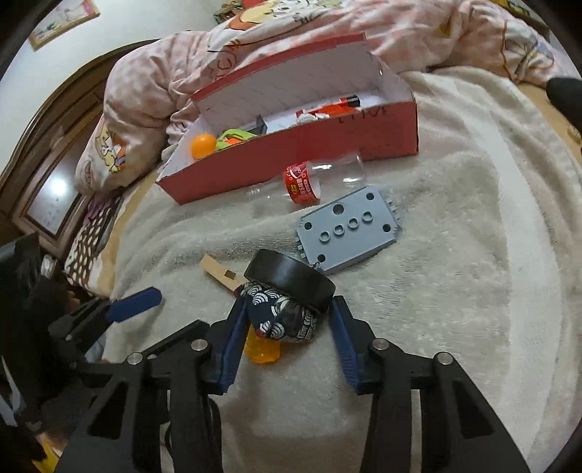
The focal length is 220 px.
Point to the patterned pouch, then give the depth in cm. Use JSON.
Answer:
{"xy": [280, 317], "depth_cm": 10.3}

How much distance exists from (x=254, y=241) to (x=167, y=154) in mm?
333

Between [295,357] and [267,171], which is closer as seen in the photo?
[295,357]

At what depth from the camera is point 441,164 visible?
0.429 ft

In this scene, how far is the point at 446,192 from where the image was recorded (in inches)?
4.88

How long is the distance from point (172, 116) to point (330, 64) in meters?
0.331

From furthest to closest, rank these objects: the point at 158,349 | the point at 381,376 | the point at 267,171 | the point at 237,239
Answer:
the point at 267,171 > the point at 237,239 > the point at 158,349 > the point at 381,376

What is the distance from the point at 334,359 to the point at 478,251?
0.113 m

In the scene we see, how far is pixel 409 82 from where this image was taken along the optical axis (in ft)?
0.697

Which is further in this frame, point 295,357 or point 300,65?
point 300,65

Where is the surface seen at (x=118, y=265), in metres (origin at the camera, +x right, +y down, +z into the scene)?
(-0.270, 0.032, 0.269)

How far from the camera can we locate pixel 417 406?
82 mm

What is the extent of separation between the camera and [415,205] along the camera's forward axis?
0.130m

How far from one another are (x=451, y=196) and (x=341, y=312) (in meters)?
0.111

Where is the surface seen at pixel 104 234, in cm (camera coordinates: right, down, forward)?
(-44.8, -2.5, 39.5)

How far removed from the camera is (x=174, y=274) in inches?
7.92

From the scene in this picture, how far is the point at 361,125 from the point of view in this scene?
149 millimetres

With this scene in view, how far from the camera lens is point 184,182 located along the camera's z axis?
22.1 centimetres
